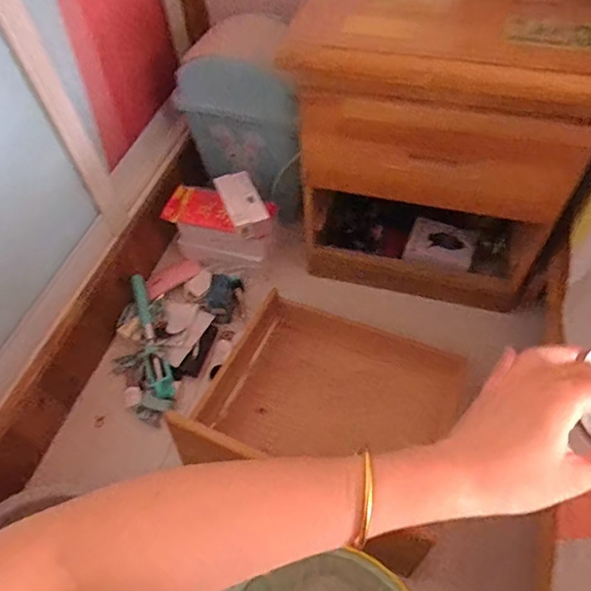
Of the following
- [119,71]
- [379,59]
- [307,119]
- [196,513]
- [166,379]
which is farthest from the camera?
[119,71]

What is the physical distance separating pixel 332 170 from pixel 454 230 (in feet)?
1.081

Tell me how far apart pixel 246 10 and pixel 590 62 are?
2.232ft

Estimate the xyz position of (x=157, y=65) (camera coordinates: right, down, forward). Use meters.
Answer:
(-0.284, -0.474, 1.002)

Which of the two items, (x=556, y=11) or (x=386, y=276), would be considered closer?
(x=556, y=11)

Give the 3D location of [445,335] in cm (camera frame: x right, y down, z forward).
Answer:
(30.9, 8.2, 100.4)

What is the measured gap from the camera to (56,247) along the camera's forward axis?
744mm

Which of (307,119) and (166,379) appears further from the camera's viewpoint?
(166,379)

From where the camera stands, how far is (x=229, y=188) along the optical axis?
913mm

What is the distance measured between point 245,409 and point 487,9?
2.422 ft

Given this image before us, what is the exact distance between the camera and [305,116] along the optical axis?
2.198 feet

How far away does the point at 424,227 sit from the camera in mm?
966

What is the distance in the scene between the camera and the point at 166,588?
27.0 cm

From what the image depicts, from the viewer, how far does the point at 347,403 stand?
0.926 metres

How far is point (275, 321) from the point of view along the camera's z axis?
88.7cm

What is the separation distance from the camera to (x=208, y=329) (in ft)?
2.983

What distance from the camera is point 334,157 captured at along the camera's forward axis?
733mm

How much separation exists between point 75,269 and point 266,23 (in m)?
0.621

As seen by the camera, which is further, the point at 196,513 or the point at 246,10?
the point at 246,10

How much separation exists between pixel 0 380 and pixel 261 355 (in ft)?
1.327

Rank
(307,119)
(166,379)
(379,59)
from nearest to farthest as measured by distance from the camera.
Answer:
(379,59) → (307,119) → (166,379)

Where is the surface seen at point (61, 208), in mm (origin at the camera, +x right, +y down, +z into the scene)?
(-356, -132, 739)

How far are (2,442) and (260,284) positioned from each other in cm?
50.1
